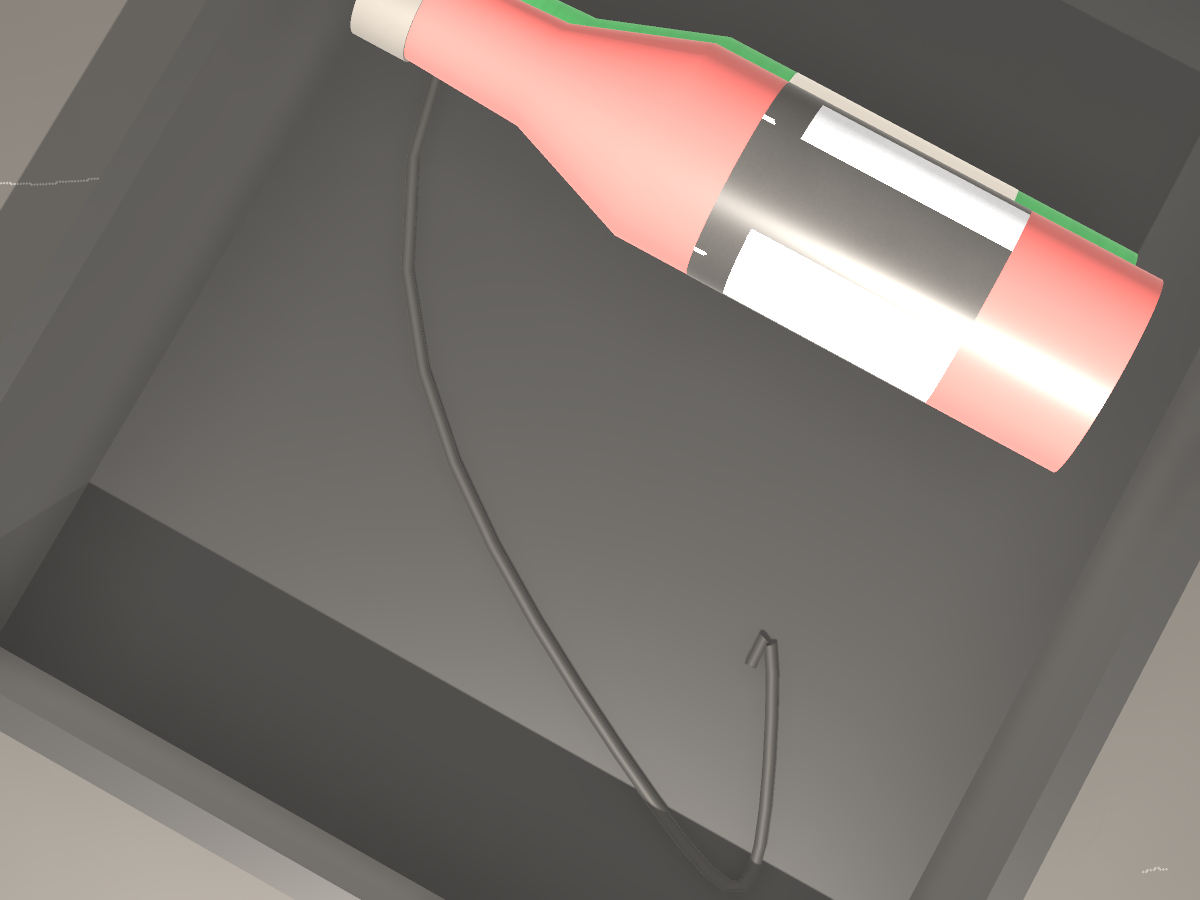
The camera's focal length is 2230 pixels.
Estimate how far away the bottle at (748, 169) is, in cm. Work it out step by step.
Physical size ≈ 5.9 cm
Opposite edges: (691, 276), (794, 84)
Size in the image = √((794 − 691)² + (276 − 84)²) = 218 px
Depth = focal length × physical size ÷ size in the image = 2230 × 5.9 ÷ 218 = 60.4 cm
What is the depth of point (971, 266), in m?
0.586
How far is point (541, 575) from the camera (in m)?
0.693
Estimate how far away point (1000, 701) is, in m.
0.687
